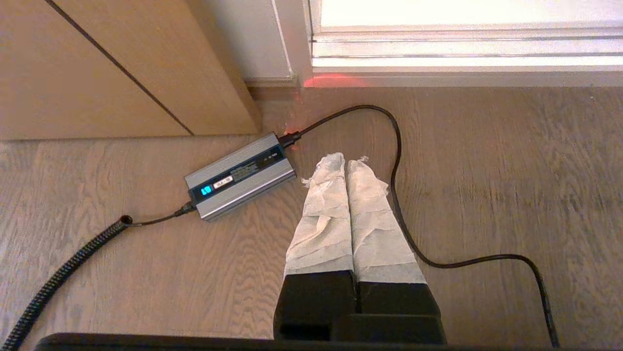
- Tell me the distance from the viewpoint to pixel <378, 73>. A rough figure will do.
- 74 centimeters
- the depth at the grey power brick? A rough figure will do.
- 69 centimeters
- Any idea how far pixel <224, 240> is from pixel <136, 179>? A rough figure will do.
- 27 centimeters
